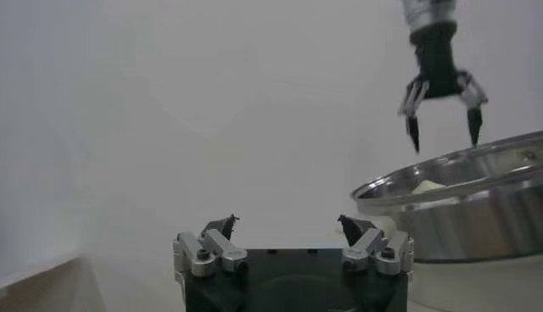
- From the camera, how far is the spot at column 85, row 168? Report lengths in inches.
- 24.8 inches.
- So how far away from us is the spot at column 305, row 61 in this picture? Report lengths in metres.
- 0.607 metres.
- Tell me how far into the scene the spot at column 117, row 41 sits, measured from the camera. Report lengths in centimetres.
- 61.8 centimetres.
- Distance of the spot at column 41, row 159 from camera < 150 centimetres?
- Yes.
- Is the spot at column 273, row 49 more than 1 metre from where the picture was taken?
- No.
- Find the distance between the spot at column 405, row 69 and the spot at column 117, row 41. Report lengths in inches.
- 25.2 inches.
